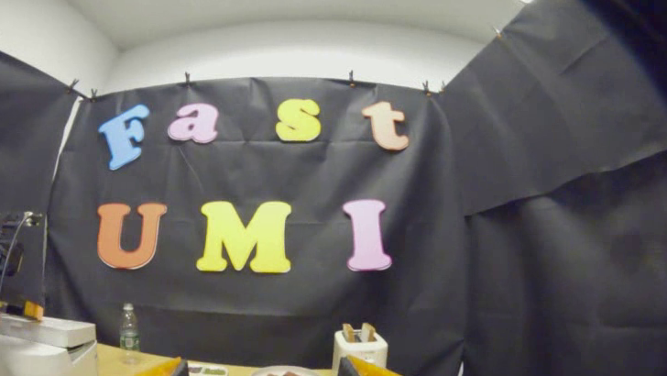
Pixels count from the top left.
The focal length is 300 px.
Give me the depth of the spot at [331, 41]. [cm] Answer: 169.8 cm
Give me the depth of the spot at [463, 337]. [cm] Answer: 97.1 cm
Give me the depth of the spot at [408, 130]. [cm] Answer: 134.5 cm
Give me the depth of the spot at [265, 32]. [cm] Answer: 187.3 cm
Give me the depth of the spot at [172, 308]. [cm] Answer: 86.4 cm
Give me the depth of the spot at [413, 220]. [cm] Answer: 117.8 cm
